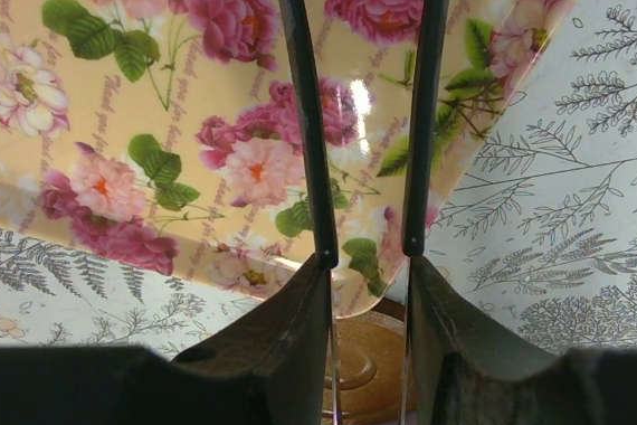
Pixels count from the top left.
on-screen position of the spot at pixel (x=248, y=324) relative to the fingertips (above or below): Below
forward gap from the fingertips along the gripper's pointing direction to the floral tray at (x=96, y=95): 5.8 cm
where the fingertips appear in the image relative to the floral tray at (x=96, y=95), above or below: Below
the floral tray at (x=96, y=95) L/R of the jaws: Left
